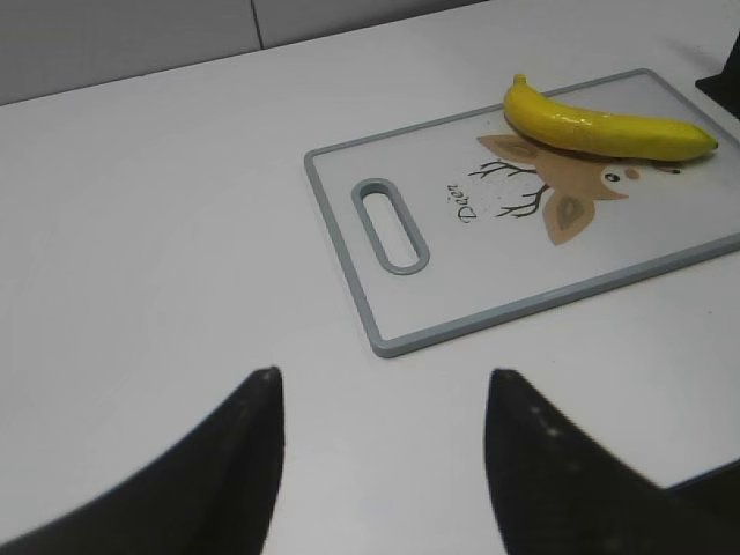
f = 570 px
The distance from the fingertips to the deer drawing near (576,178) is 40.9 centimetres.
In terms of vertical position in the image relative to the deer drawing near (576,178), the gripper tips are further down.
